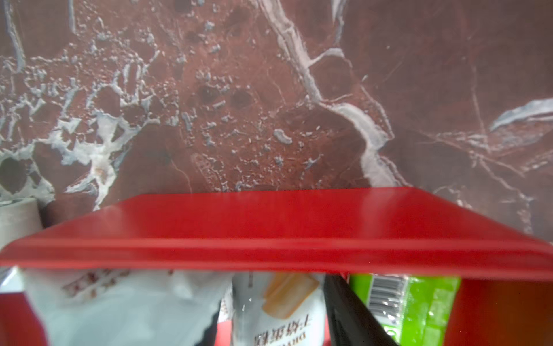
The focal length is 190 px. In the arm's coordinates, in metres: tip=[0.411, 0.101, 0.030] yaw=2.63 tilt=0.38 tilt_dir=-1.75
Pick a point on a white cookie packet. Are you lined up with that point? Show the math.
White cookie packet: pixel (278, 314)
Where the gripper would land: (272, 281)
Offset right in the image ≈ 0.004 m
Offset up in the image ≈ -0.013 m
Image right, in the arm's axes = (cos(yaw), sin(yaw)) = (cos(2.63), sin(2.63)) = (-0.872, 0.490)
Image up, in the arm's axes = (-sin(yaw), cos(yaw)) = (-0.490, -0.872)
Move = offset right × image right + offset up × image up = 0.004 × (-0.872, 0.490) + (-0.013) × (-0.490, -0.872) = (0.003, 0.013) m
New position = tip + move = (0.411, 0.101) + (0.003, 0.013) = (0.414, 0.114) m
Distance to move = √(0.003² + 0.013²) = 0.013 m
Lined up (within 0.02 m)? 0.013 < 0.02, so yes
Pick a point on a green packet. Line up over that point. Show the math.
Green packet: pixel (419, 306)
Where the gripper would land: (272, 281)
Offset right in the image ≈ 0.067 m
Offset up in the image ≈ -0.005 m
Image right, in the arm's axes = (cos(yaw), sin(yaw)) = (cos(2.63), sin(2.63)) = (-0.872, 0.490)
Image up, in the arm's axes = (-sin(yaw), cos(yaw)) = (-0.490, -0.872)
Move = offset right × image right + offset up × image up = 0.067 × (-0.872, 0.490) + (-0.005) × (-0.490, -0.872) = (-0.056, 0.037) m
New position = tip + move = (0.411, 0.101) + (-0.056, 0.037) = (0.355, 0.138) m
Distance to move = √((-0.056)² + 0.037²) = 0.067 m
Already lined up (within 0.02 m)? 0.067 ≥ 0.02, so no
